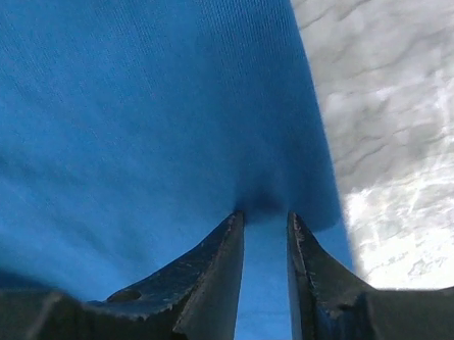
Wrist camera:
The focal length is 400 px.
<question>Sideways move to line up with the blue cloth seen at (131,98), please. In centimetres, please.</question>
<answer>3.9 cm to the left</answer>
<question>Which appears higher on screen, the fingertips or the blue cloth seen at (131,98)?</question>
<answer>The blue cloth seen at (131,98)</answer>
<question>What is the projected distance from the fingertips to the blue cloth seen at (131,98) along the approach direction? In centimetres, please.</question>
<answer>Approximately 1.3 cm</answer>
